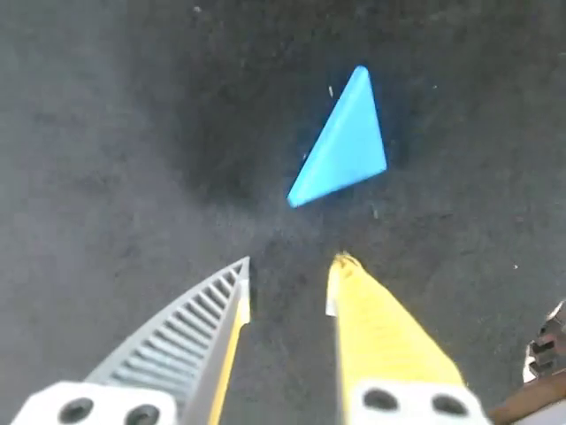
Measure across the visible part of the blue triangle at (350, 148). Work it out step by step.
Real span ≈ 2.7 cm
Edges: (320, 132), (386, 168)
Span in the image = √((386 - 320)² + (168 - 132)²) = 75 px
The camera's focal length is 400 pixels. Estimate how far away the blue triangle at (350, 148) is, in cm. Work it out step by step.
Depth = focal length · real span / span in the image = 400 · 2.7 / 75 = 14.4 cm
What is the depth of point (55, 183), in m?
0.122
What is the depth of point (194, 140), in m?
0.125
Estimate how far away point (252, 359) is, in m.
0.167
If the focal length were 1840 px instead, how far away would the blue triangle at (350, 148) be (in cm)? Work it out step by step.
Depth = focal length · real span / span in the image = 1840 · 2.7 / 75 = 66.2 cm
